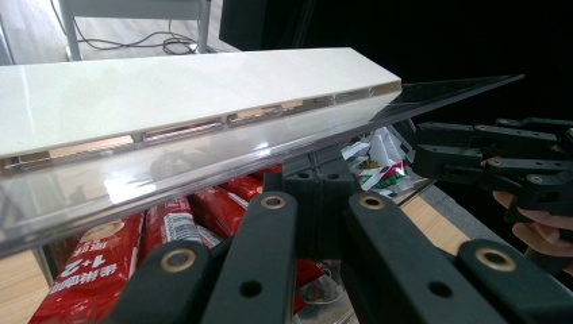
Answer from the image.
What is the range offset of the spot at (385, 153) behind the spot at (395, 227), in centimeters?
17.1 cm.
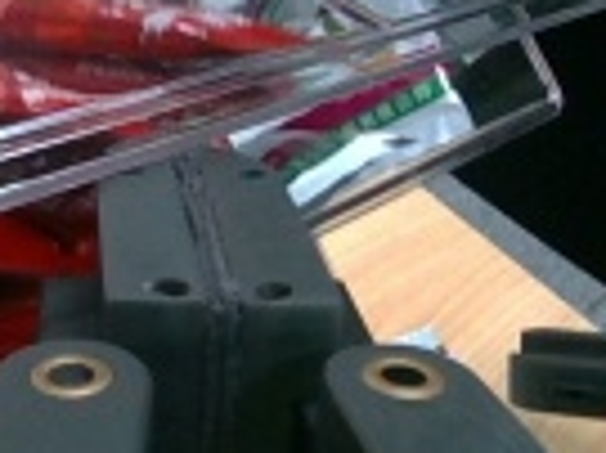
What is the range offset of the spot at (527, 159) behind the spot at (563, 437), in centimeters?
82.9 cm.
